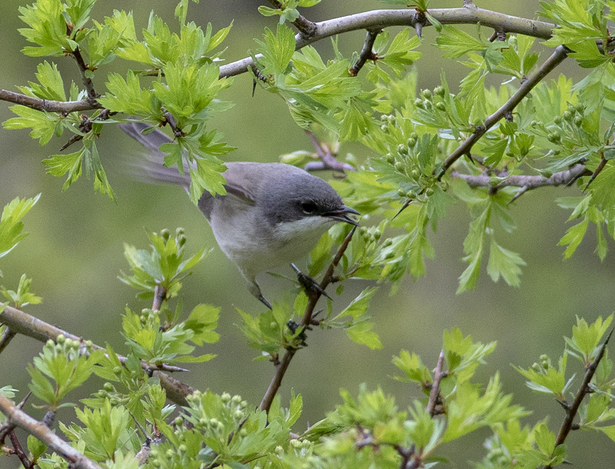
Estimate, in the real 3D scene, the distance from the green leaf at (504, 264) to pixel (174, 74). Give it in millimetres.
199 mm
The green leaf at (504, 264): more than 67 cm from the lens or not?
No
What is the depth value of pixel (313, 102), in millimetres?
358 mm
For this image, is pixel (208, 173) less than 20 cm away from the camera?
No
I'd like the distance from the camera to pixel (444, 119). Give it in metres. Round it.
0.39 m
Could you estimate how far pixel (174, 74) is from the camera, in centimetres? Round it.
34 cm
